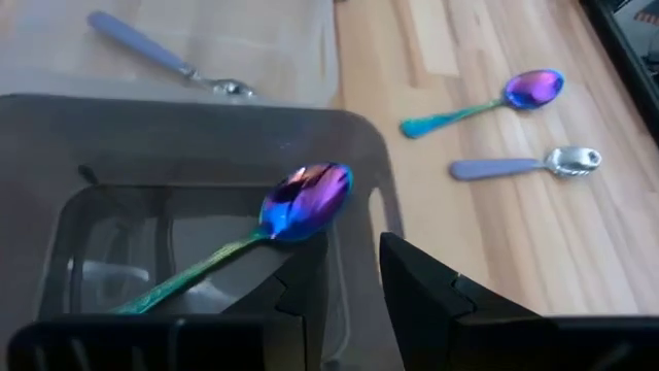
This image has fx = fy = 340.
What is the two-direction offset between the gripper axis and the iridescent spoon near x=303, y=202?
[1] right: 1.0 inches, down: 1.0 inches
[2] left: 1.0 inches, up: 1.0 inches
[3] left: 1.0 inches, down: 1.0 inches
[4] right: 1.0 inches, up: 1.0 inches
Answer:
3
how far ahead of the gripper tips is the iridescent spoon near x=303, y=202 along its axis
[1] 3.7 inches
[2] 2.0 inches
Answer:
1
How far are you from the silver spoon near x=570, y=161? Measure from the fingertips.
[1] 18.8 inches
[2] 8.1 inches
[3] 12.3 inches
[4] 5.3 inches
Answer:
3
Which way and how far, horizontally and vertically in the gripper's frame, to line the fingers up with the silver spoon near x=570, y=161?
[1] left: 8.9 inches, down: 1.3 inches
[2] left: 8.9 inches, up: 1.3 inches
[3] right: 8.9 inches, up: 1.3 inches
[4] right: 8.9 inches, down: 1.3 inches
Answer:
4
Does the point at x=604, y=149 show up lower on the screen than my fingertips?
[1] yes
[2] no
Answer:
2
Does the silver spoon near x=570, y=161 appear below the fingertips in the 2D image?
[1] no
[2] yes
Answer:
1
